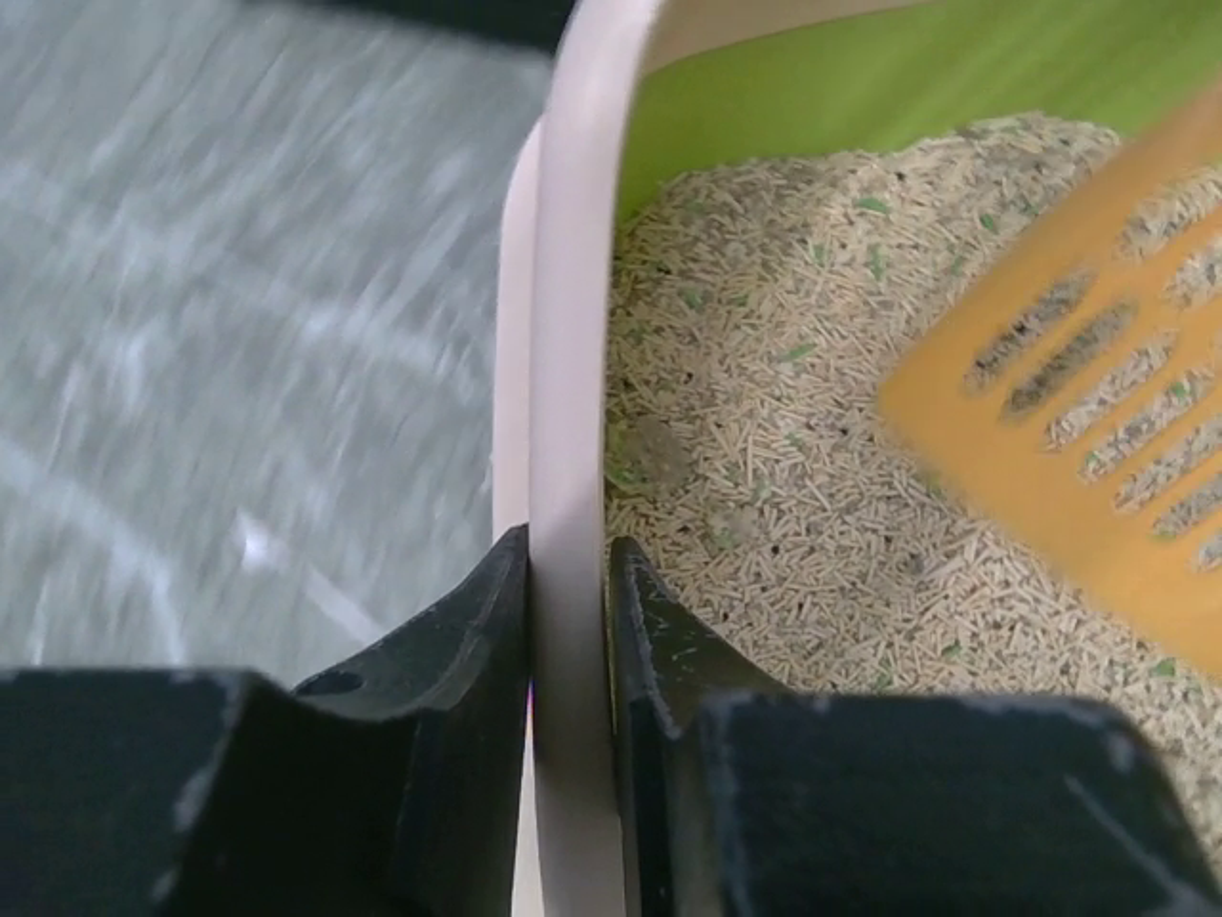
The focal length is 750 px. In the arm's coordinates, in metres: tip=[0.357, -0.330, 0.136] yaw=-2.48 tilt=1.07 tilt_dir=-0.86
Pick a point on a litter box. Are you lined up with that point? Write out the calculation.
Litter box: pixel (625, 106)
Spot straight below the gripper: (578, 552)
Error right in the image ~ 0.011 m
Error up in the image ~ 0.075 m
Image right, in the arm's axes = (cos(yaw), sin(yaw)) = (cos(-2.48), sin(-2.48)) = (-0.789, -0.614)
Image up, in the arm's axes = (-sin(yaw), cos(yaw)) = (0.614, -0.789)
Move = error right * image right + error up * image up = 0.011 * (-0.789, -0.614) + 0.075 * (0.614, -0.789) = (0.037, -0.066) m
Goal = tip + move = (0.357, -0.330) + (0.037, -0.066) = (0.394, -0.396) m
Length of the move = sqrt(0.037**2 + (-0.066)**2) = 0.076 m
Lined up (within 0.02 m)? 0.076 >= 0.02, so no
